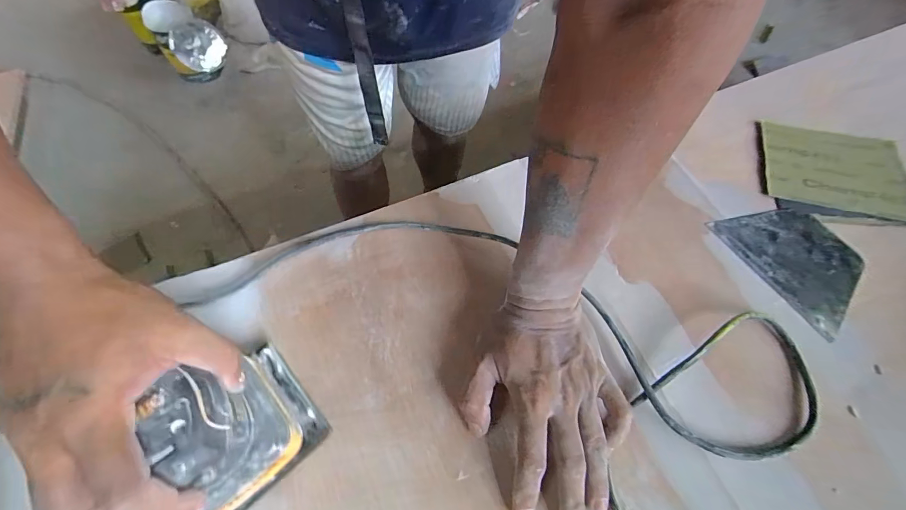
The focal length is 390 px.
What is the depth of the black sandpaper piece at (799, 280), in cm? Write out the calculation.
Edges: (710, 222), (833, 340)
Actual size ≈ 16.7 cm
Size in the image = √((833 - 710)² + (340 - 222)²) = 170 px
Depth = focal length · actual size / size in the image = 390 · 16.7 / 170 = 38.3 cm
